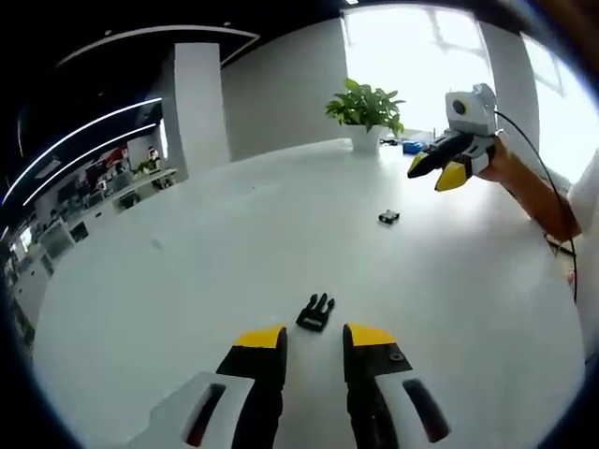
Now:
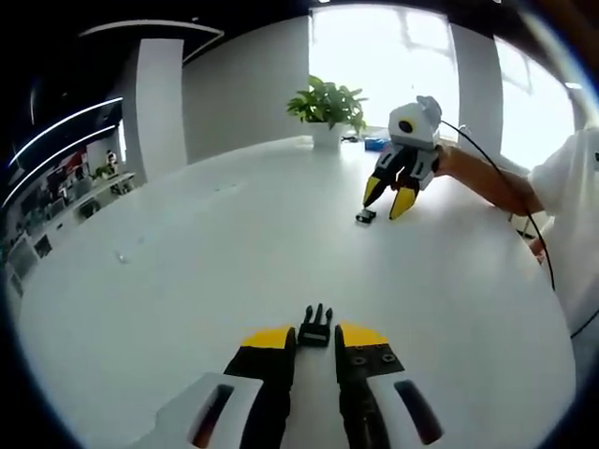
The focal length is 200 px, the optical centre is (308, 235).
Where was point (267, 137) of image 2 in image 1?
[308, 140]
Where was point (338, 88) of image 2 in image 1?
[374, 90]
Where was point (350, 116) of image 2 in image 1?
[387, 119]
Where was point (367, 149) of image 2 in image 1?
[405, 152]
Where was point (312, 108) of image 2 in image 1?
[349, 110]
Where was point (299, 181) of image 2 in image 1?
[332, 183]
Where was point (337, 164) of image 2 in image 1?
[375, 166]
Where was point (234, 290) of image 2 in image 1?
[253, 280]
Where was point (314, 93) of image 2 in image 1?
[351, 95]
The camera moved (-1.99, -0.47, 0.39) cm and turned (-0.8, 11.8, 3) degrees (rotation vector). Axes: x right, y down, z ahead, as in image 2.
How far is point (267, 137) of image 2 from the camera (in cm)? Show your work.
In image 1: (308, 140)
Lens distortion: too large to triangulate
Estimated depth ≈ 212.7 cm
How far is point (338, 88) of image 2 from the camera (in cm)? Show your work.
In image 1: (374, 90)
Lens distortion: too large to triangulate
Estimated depth ≈ 70.5 cm
